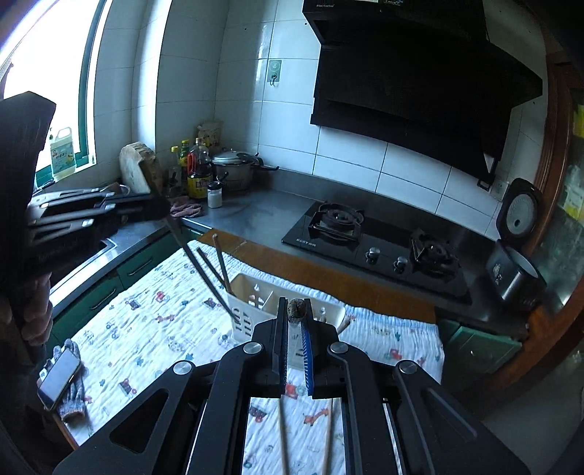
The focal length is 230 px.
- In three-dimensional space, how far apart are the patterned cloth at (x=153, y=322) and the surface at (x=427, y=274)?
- 87.3 centimeters
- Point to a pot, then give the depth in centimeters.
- (x=234, y=168), 101.0 centimeters
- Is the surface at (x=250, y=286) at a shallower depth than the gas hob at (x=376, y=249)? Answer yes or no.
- yes
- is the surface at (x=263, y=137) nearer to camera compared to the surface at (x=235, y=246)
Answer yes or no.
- no
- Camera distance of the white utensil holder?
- 41.0 centimeters
